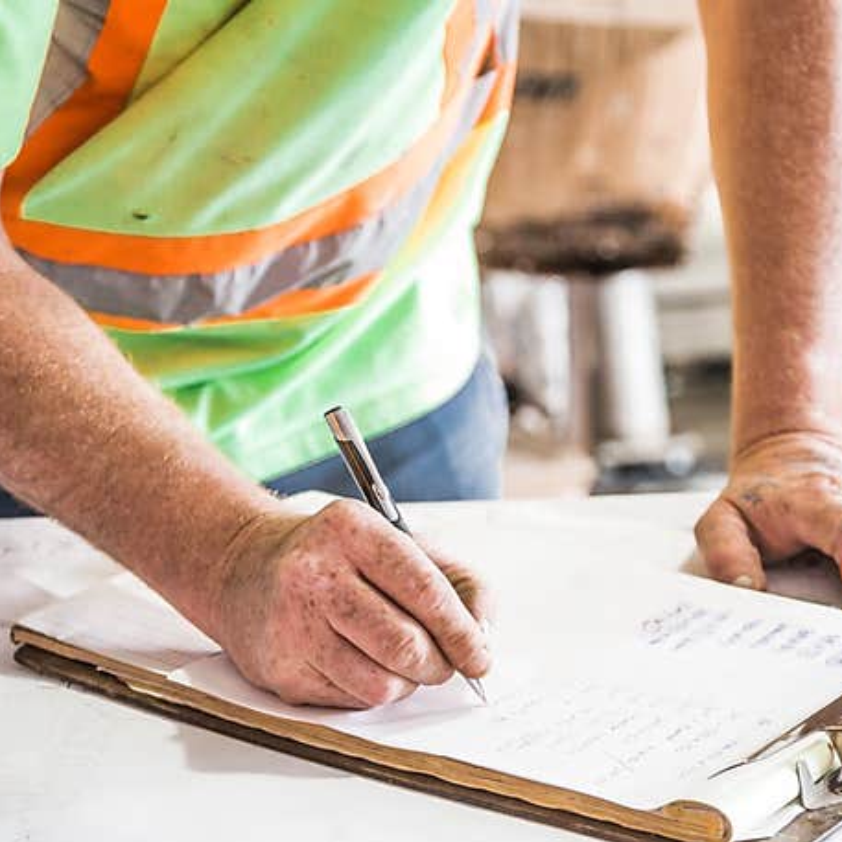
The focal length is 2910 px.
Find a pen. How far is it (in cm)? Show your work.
Position in the image: (374, 485)
Endpoints: (330, 408), (485, 699)
Size in the image = sqrt((485 - 330)^2 + (699 - 408)^2) = 330 px
Actual size ≈ 11.0 cm
Distance from the camera = focal length * actual size / size in the image = 2910 * 11.0 / 330 = 97.0 cm
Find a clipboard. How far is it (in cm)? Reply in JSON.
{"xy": [831, 783], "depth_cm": 86.8}
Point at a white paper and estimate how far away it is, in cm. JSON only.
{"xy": [570, 666], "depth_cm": 94.3}
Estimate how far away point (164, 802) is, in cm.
88.6
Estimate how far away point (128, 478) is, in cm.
95.8
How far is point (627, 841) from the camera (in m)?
0.849
